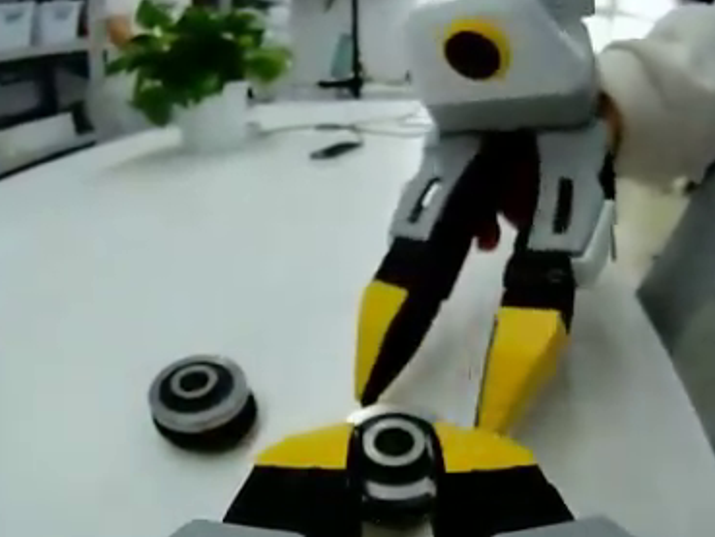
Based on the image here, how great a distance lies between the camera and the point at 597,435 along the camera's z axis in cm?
13.5

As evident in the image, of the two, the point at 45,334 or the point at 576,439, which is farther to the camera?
the point at 45,334

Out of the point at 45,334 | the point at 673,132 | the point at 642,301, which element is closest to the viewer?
the point at 673,132

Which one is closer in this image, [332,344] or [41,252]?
[332,344]

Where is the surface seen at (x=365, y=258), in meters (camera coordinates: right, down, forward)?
(0.005, -0.007, 0.288)

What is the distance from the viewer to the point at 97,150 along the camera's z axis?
922mm

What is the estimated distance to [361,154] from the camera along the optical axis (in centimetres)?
61.9

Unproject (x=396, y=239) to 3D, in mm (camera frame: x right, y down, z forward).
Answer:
(16, -12, 172)

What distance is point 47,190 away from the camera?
0.555 m

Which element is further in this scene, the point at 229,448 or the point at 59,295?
the point at 59,295

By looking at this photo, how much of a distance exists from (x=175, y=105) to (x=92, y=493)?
70.5 cm

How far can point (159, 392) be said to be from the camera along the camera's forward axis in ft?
0.475

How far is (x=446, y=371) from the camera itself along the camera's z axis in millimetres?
181

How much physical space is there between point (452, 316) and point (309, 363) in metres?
0.082

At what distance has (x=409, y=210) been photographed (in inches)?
6.85

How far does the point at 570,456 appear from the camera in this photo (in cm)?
12.8

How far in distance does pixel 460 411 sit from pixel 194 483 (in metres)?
0.107

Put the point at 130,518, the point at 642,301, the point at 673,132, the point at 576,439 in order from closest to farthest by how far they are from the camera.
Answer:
the point at 130,518 < the point at 576,439 < the point at 673,132 < the point at 642,301

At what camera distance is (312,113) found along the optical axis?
47.24 inches

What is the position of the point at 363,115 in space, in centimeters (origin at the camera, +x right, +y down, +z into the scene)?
(1.3, -43.2, 111.0)

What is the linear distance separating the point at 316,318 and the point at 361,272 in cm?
5.9

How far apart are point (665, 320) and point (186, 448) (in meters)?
0.277

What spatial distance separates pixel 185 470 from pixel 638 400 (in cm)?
19.0
